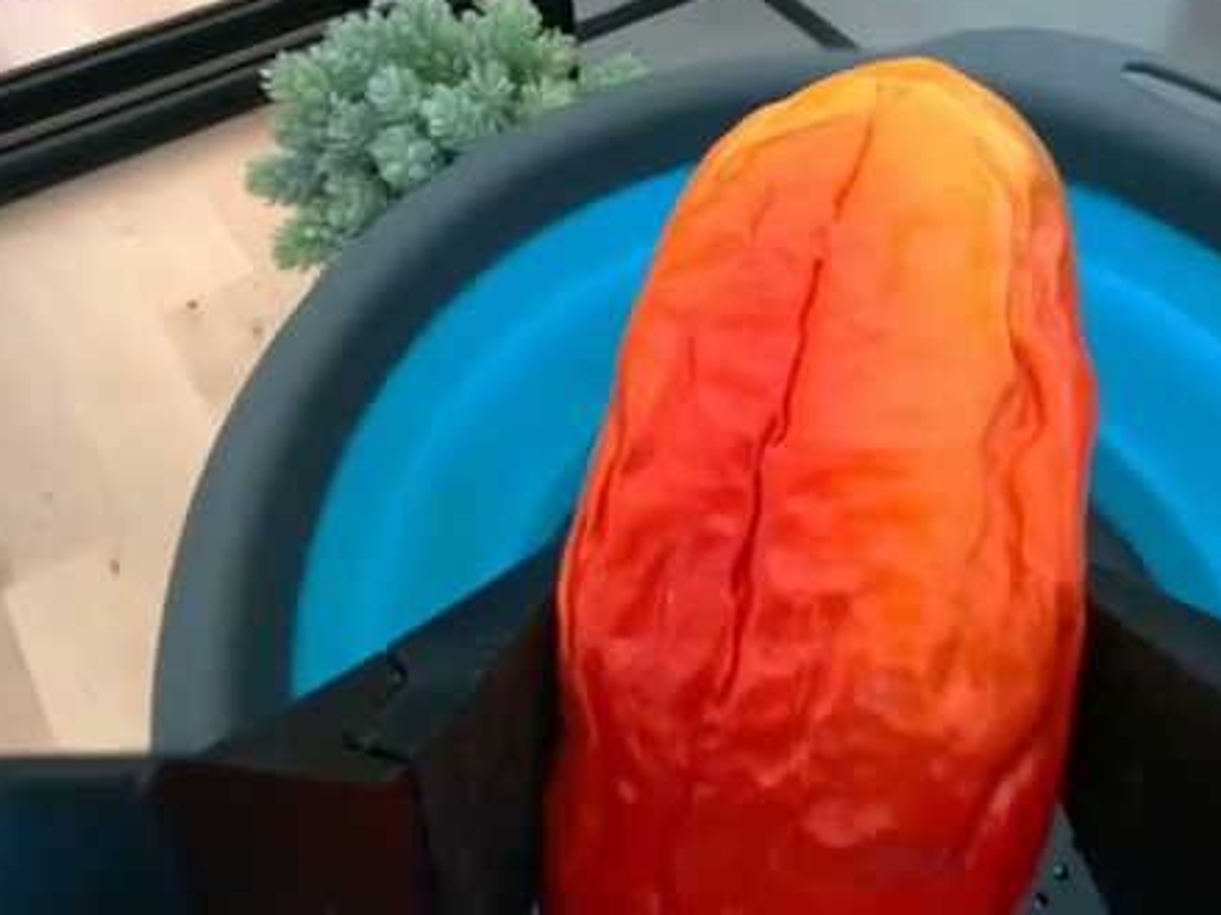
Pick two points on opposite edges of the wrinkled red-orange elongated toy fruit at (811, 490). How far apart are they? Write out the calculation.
Physical size ≈ 4.6 cm
Endpoints: (588, 478), (1082, 506)
Size in the image = sqrt((1082 - 588)^2 + (506 - 478)^2) = 495 px
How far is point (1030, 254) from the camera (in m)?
0.088
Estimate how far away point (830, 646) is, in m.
0.073
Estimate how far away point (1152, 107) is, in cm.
17.0
